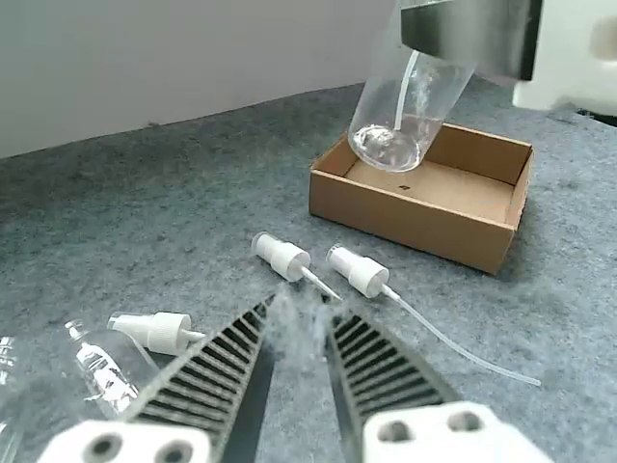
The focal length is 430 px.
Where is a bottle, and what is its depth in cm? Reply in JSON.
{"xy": [412, 89], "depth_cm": 17.8}
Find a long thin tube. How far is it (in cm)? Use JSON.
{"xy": [387, 289], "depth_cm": 28.4}
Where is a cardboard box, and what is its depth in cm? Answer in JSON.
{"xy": [487, 177], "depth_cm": 41.9}
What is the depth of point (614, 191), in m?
0.413
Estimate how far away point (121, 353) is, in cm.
24.2
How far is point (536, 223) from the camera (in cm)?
36.5
